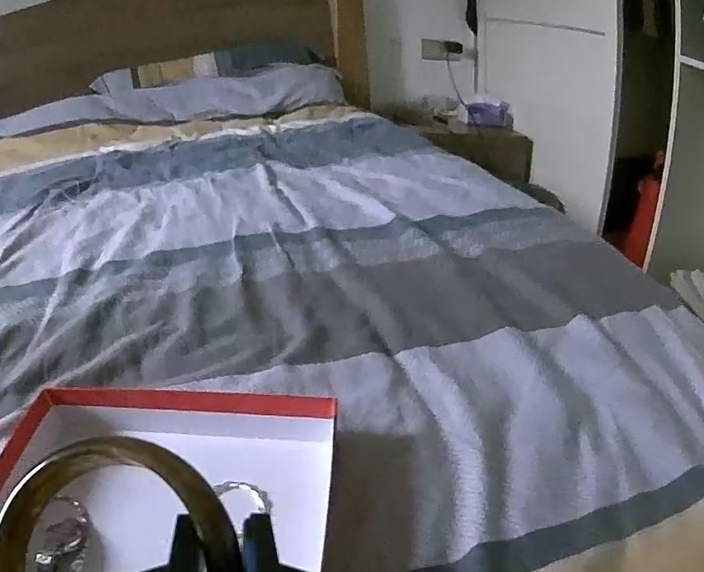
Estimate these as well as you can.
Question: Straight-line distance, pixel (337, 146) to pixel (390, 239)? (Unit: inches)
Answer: 18.7

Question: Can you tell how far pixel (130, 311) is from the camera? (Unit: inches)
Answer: 17.7

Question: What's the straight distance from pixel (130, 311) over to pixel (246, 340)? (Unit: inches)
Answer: 5.3

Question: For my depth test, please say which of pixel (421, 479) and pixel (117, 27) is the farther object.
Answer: pixel (117, 27)

